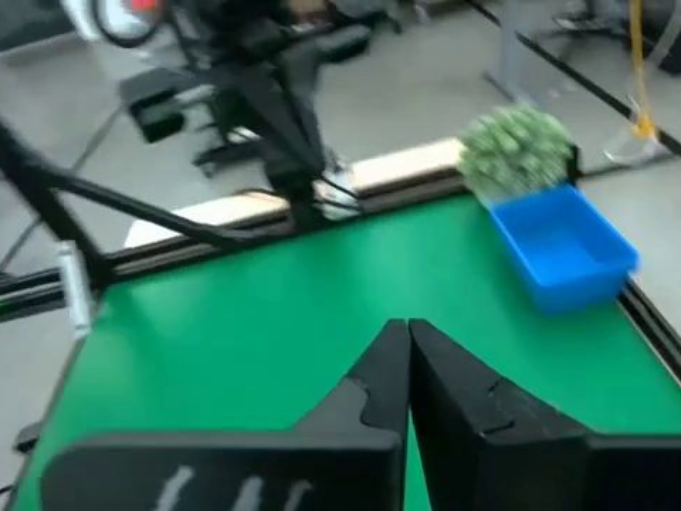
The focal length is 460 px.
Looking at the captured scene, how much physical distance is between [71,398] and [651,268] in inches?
67.89

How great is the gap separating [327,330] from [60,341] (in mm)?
2001

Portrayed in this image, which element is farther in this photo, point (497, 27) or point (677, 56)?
point (497, 27)

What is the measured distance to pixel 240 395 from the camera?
1.817ft

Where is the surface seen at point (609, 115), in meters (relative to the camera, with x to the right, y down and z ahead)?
(1.417, -0.736, 2.352)

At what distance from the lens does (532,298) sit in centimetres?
54.0

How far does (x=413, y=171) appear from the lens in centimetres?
80.6

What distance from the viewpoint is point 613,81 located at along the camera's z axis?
2.59 meters

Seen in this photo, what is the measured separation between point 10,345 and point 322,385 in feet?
7.44

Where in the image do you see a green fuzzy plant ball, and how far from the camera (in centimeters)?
(515,149), 59.5 centimeters

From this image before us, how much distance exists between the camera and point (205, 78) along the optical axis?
29.9cm

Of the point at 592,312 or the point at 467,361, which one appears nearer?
the point at 467,361

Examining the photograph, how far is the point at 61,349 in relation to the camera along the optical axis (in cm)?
208.4

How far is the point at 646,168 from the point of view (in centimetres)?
195.3

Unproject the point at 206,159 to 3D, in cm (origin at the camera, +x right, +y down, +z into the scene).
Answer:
(-83.7, -60.1, 293.4)

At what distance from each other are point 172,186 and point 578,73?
2597mm

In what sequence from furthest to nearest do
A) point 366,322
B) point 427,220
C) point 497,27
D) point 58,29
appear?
point 58,29
point 497,27
point 427,220
point 366,322

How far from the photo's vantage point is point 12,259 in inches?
109.49
